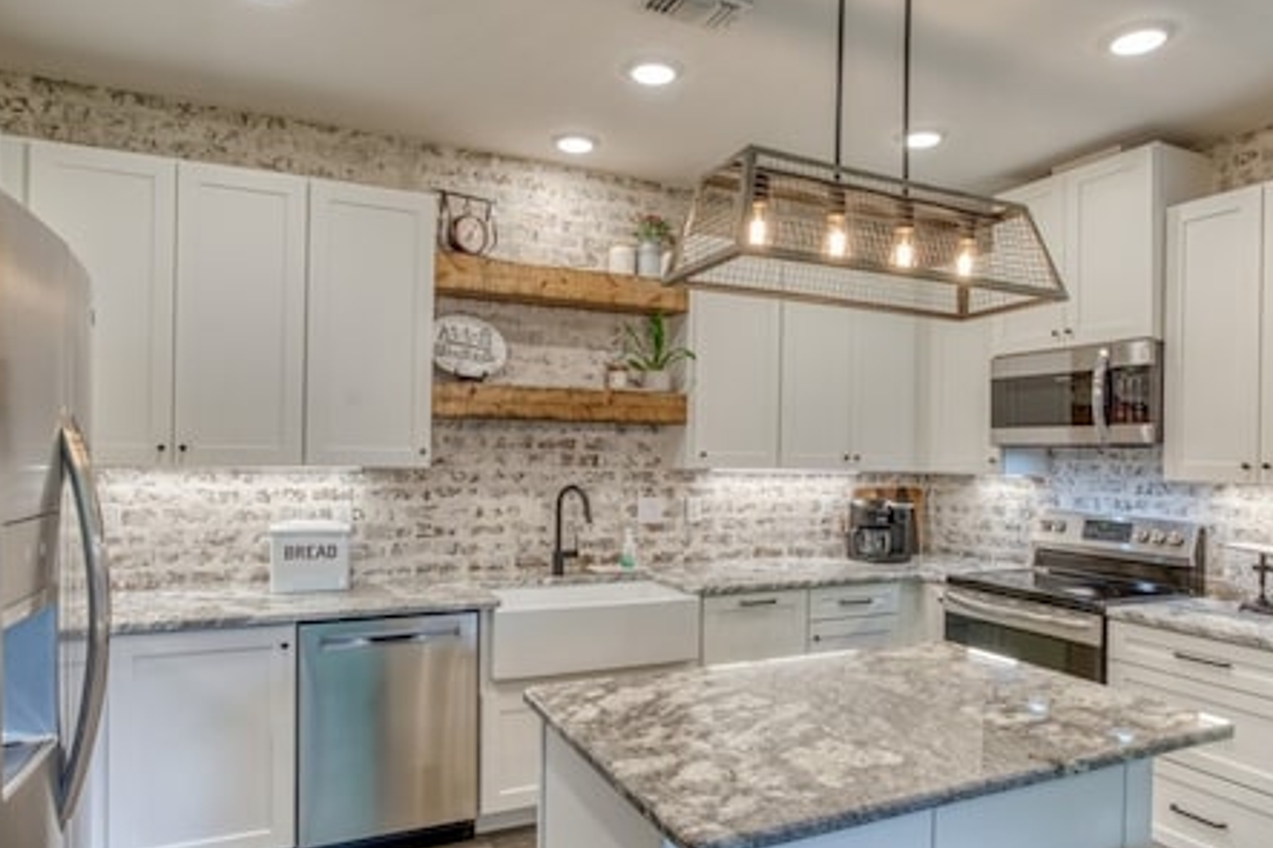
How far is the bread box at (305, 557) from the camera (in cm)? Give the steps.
Edge pixels: (268, 557), (351, 557)
Actual span ≈ 31.4 cm
Apparent span = 351 − 268 = 83 px
Focal length ≈ 840 px
Depth = focal length × actual span ÷ apparent span = 840 × 31.4 ÷ 83 = 317.8 cm
